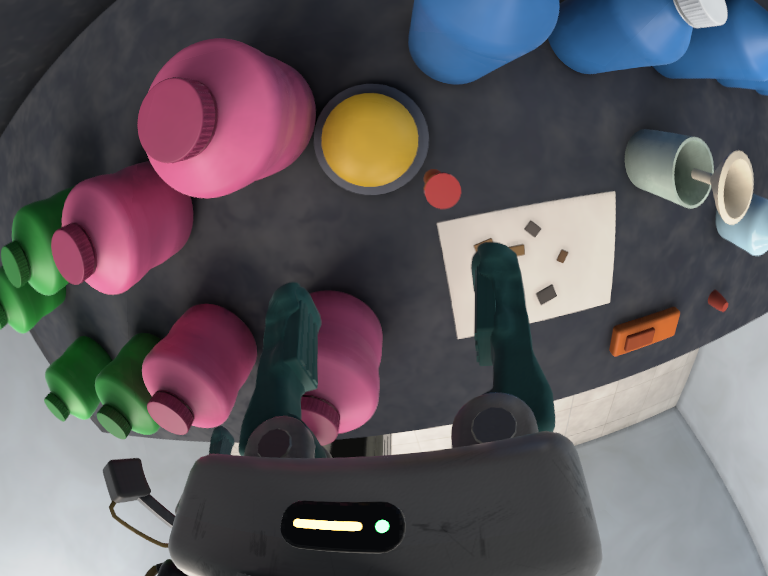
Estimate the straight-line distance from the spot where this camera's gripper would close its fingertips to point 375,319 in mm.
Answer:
220

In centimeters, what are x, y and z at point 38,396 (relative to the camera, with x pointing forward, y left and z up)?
(75.2, 142.9, -44.9)

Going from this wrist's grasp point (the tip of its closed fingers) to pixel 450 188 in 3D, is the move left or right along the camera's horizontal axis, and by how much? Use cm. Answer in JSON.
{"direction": "right", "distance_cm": 4.1}

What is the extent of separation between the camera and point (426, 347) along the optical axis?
0.37 metres

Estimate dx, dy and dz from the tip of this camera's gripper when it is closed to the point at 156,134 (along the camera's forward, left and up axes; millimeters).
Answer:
(17, 131, 87)

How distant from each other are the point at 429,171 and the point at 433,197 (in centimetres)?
5.0

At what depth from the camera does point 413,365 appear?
387mm

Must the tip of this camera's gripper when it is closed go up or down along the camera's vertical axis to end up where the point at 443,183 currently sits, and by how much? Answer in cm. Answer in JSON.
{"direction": "up", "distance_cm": 6.7}

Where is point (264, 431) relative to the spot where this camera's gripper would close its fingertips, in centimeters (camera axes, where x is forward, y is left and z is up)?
(-5.0, 3.2, -3.6)

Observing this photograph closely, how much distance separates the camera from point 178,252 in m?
0.33

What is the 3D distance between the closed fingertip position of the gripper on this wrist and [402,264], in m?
0.20

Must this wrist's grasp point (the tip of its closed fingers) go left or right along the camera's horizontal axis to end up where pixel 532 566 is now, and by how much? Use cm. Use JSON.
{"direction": "right", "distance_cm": 1.6}

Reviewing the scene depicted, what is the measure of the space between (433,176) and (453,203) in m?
0.02

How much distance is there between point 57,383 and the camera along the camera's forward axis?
0.31m

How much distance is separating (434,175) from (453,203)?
0.075 ft

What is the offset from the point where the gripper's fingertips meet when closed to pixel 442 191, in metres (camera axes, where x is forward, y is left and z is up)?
(0.082, -0.035, 0.063)

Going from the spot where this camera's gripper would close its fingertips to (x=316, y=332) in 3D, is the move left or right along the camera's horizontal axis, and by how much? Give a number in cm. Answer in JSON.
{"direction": "left", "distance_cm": 2.8}

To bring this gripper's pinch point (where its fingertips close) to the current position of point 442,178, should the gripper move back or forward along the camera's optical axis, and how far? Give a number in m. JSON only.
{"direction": "forward", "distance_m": 0.078}

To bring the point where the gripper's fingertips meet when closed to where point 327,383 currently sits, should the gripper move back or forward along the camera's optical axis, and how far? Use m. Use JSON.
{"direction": "forward", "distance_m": 0.129}

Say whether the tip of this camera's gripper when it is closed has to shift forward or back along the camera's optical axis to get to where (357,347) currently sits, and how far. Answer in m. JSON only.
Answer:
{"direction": "forward", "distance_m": 0.153}
